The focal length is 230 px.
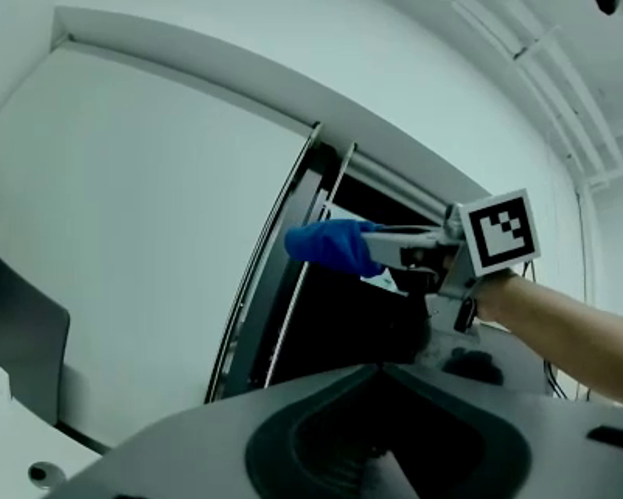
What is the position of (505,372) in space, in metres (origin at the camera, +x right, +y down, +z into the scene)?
(0.319, 0.219, 0.279)

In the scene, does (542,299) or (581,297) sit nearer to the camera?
(542,299)

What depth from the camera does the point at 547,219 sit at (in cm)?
81.9

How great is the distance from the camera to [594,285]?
81.6cm

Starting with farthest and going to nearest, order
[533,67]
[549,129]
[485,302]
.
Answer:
[549,129] → [533,67] → [485,302]

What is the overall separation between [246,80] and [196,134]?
9.45 inches

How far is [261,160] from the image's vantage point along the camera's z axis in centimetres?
69.0

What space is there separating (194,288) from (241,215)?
0.724 ft

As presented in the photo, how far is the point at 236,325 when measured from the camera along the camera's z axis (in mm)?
625

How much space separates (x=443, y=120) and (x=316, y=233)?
32.39 inches

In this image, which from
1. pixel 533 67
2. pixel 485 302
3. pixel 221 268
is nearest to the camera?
pixel 485 302

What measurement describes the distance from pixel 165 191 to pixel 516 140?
1587mm

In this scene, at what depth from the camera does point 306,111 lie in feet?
2.385

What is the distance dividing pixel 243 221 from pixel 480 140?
38.87 inches

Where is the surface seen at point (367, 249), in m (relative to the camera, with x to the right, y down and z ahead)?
(0.058, 0.000, 0.242)

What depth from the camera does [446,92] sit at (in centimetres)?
79.1

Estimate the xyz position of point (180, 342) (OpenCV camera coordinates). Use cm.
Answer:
(-32.9, 22.1, 54.9)

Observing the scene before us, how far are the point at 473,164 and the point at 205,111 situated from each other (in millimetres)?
950

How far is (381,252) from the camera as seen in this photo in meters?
0.232

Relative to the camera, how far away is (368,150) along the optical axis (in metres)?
0.785

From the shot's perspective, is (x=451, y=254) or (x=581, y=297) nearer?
(x=451, y=254)

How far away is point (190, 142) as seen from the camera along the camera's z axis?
0.650 metres

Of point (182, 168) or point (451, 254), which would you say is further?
point (182, 168)
